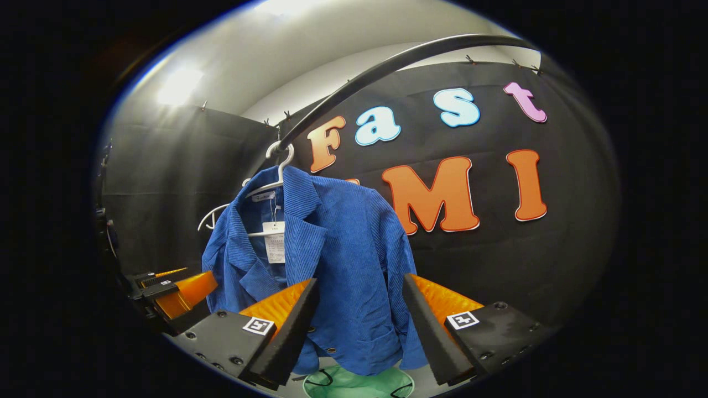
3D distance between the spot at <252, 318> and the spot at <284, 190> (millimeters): 254
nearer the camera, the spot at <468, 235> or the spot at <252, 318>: spot at <252, 318>
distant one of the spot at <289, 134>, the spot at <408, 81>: spot at <408, 81>
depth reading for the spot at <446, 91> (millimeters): 587
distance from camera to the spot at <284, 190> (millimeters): 288
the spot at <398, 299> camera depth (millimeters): 292
